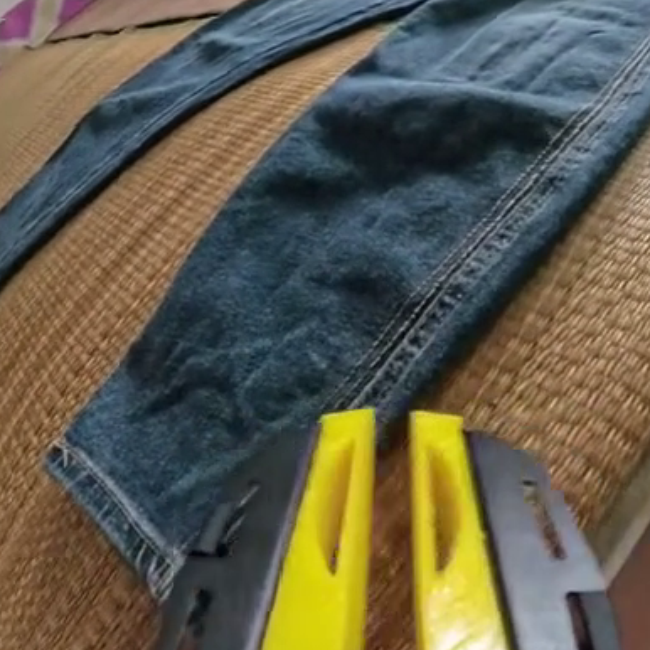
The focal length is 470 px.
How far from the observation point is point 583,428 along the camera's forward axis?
0.16 meters

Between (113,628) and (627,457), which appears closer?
(627,457)

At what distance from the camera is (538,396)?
6.80 inches

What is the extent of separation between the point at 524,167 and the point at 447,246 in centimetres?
6.7

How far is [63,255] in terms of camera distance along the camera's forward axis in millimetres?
390

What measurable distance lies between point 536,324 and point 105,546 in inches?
9.66

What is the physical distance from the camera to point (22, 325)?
36.4cm

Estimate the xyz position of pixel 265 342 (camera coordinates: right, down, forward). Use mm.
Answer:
(-30, 8, 241)

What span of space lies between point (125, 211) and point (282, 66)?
0.641ft

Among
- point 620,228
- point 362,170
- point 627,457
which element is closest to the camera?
point 627,457

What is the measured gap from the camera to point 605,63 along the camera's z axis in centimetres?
27.5

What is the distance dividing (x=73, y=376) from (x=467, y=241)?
26.3 centimetres

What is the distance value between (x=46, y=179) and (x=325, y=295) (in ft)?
1.39

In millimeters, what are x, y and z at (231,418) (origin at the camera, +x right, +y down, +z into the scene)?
(-46, 44, 228)

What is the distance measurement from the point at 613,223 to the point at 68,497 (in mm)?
336

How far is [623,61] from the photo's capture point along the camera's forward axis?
0.27 metres

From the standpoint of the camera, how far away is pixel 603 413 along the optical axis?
156 mm

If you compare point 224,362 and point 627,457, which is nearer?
point 627,457

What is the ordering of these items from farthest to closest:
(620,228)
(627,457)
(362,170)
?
(362,170) → (620,228) → (627,457)

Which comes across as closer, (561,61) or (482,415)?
(482,415)

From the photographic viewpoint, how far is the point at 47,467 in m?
0.25

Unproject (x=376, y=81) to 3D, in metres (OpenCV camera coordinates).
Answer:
(0.032, -0.179, 0.327)

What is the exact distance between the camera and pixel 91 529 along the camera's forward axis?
235mm
